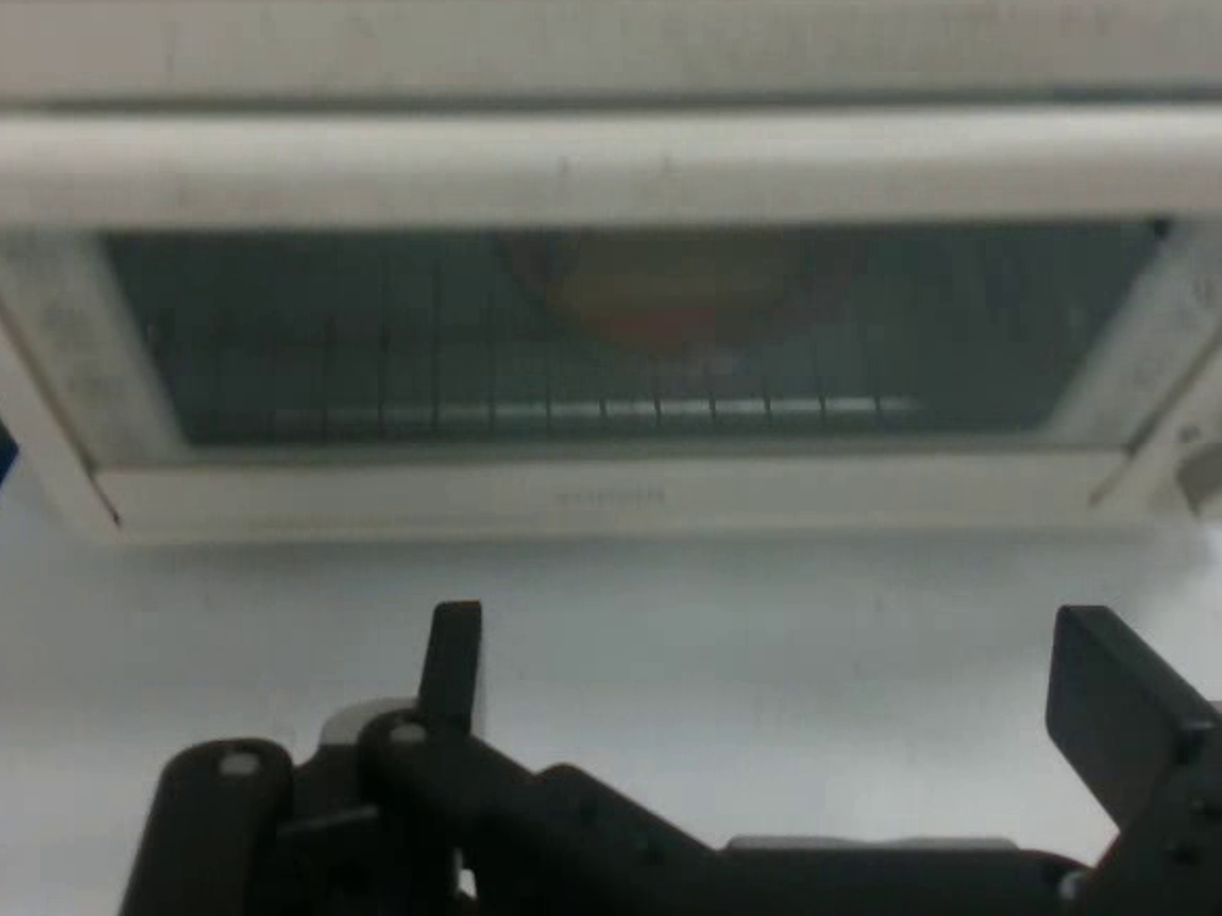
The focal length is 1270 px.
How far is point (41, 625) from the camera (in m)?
0.532
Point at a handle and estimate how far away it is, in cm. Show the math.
Location: (750, 165)
Edge pixels: (561, 114), (562, 224)
Size in the image = √((562 - 561)² + (224 - 114)²) = 110 px
True size ≈ 2.5 cm
Distance from the camera = focal length × true size / size in the image = 1270 × 2.5 / 110 = 28.9 cm
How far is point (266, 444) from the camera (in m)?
0.477
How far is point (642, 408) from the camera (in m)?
0.498
